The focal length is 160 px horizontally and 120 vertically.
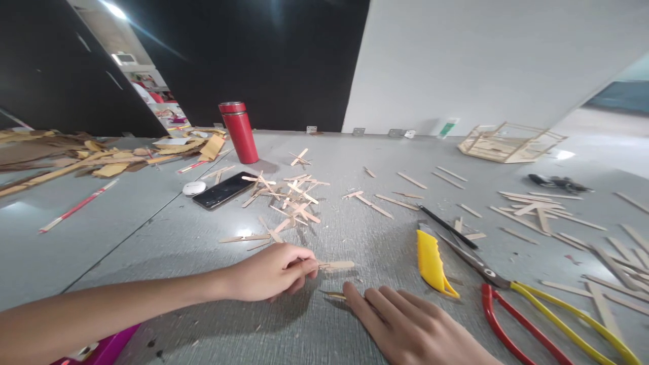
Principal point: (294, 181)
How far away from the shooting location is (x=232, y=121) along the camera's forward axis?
437 mm

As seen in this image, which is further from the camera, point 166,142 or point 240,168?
point 166,142

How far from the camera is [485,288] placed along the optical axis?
0.225 metres

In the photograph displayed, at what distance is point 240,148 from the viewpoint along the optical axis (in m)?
0.502

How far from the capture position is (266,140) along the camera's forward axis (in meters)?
0.717

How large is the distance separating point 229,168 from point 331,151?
1.205 feet

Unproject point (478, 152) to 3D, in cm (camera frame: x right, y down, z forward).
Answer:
(63.6, -13.2, 56.9)

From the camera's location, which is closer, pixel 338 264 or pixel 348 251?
pixel 338 264

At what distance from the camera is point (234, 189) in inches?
16.71

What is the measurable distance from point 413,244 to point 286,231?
0.746 feet

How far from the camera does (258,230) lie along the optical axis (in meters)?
0.322

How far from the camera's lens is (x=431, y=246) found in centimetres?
27.1

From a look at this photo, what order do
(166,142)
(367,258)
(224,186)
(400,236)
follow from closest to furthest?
1. (367,258)
2. (400,236)
3. (224,186)
4. (166,142)

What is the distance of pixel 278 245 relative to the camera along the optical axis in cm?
23.1

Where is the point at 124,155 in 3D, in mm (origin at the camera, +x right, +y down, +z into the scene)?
(-598, -118, 575)

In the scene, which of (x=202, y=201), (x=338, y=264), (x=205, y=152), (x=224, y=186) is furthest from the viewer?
(x=205, y=152)

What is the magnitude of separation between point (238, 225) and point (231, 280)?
157 mm

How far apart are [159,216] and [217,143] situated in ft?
1.335

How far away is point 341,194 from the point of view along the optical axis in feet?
1.332

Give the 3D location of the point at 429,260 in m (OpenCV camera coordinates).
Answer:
(0.203, 0.160, 0.248)

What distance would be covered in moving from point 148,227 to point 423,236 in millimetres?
530

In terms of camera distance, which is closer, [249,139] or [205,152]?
[249,139]

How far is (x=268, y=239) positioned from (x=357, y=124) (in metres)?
0.728
